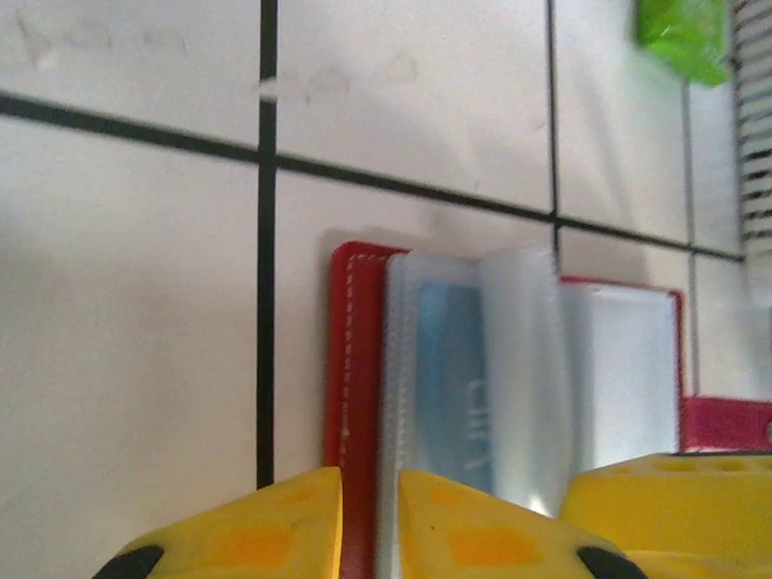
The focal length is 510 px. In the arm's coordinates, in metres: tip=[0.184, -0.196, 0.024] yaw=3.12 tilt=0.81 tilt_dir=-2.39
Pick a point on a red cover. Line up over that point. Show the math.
Red cover: at (358, 262)
Where the gripper would land: (318, 474)
Error right in the picture ~ 0.007 m
Error up in the picture ~ 0.045 m
Picture right, in the arm's axes = (cos(yaw), sin(yaw)) = (cos(3.12), sin(3.12)) = (-1.000, 0.022)
Picture up, in the arm's axes = (-sin(yaw), cos(yaw)) = (-0.022, -1.000)
Move = error right * picture right + error up * picture up = 0.007 * (-1.000, 0.022) + 0.045 * (-0.022, -1.000) = (-0.008, -0.045) m
Target = tip + move = (0.184, -0.196) + (-0.008, -0.045) = (0.176, -0.241) m
Distance to move = sqrt((-0.008)**2 + (-0.045)**2) = 0.046 m
Lined up to begin with (within 0.02 m)? 0.046 >= 0.02, so no
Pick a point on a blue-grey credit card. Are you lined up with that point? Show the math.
Blue-grey credit card: at (453, 440)
Where the gripper would land: (318, 474)
Error right in the picture ~ 0.033 m
Error up in the picture ~ 0.005 m
Picture right, in the arm's axes = (cos(yaw), sin(yaw)) = (cos(3.12), sin(3.12)) = (-1.000, 0.022)
Picture up, in the arm's axes = (-sin(yaw), cos(yaw)) = (-0.022, -1.000)
Move = error right * picture right + error up * picture up = 0.033 * (-1.000, 0.022) + 0.005 * (-0.022, -1.000) = (-0.033, -0.004) m
Target = tip + move = (0.184, -0.196) + (-0.033, -0.004) = (0.151, -0.200) m
Distance to move = sqrt((-0.033)**2 + (-0.004)**2) = 0.033 m
Lined up (within 0.02 m)? 0.033 >= 0.02, so no
